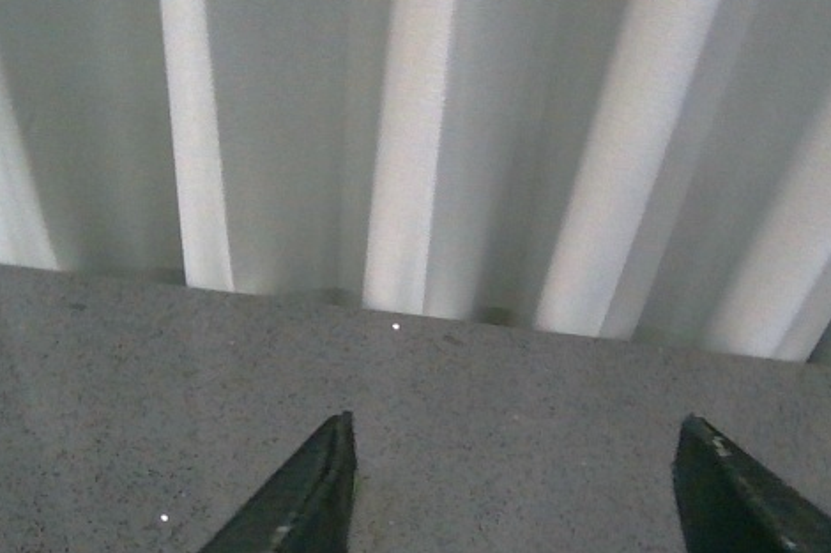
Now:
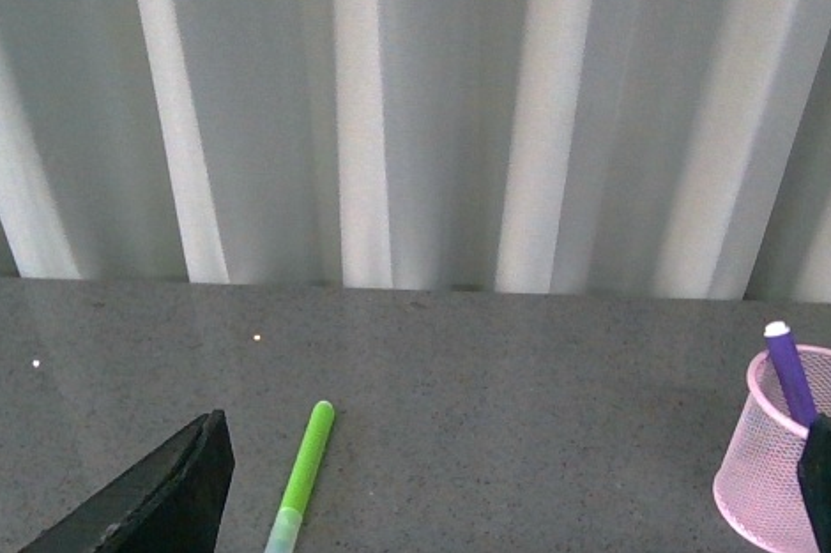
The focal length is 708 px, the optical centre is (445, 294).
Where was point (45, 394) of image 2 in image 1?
[5, 424]
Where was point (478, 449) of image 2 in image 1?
[525, 541]
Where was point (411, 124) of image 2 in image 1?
[469, 135]
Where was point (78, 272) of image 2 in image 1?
[56, 263]
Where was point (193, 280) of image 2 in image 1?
[191, 284]
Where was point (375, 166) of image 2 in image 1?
[421, 180]
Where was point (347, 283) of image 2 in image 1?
[368, 304]
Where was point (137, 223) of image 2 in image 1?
[130, 211]
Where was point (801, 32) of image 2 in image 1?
out of view
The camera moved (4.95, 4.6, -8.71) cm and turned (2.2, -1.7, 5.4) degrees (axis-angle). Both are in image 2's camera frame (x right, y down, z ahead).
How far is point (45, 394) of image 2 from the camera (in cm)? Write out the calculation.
Same point in image 1: (5, 424)
Lens distortion: small
With the camera's turn undone = (5, 424) rotated by (-2.2, 1.7, -5.4) degrees = (45, 489)
Parallax in y = 489 - 394 = 95 px
Pixels from centre = 489 - 294 = 195 px
Depth = (focal length * move down - pixels from centre * move ahead) / parallax = (708 * 4.6 - 195 * (-8.71)) / 95 = (3256.8 - (-1698.45)) / 95 = 4955.25 / 95 = 52.2 cm
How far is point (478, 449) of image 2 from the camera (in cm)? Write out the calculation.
Same point in image 1: (525, 541)
Lens distortion: small
With the camera's turn undone = (525, 541) rotated by (-2.2, 1.7, -5.4) degrees = (572, 563)
Parallax in y = 563 - 449 = 114 px
Pixels from centre = 563 - 294 = 269 px
Depth = (focal length * move down - pixels from centre * move ahead) / parallax = (708 * 4.6 - 269 * (-8.71)) / 114 = (3256.8 - (-2342.99)) / 114 = 5599.79 / 114 = 49.1 cm
